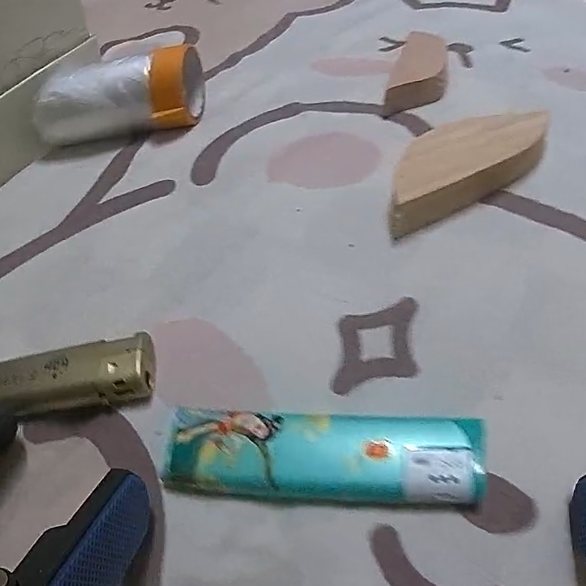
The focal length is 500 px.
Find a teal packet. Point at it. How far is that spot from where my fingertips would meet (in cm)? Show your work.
Where the fingertips would meet: at (367, 467), depth ≈ 12.9 cm
Teal packet: at (322, 458), depth ≈ 11.4 cm
Forward = object depth - fingertip depth = 11.4 - 12.9 = -1.5 cm
Right of the fingertips ≈ -1.0 cm
Down from the fingertips ≈ -0.7 cm
Straight-line distance = √(forward² + right² + down²) = √((-1.5)² + (-1.0)² + (-0.7)²) = 1.9 cm
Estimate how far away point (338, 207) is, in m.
0.178
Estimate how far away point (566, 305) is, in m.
0.149
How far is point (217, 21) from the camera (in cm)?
31.7
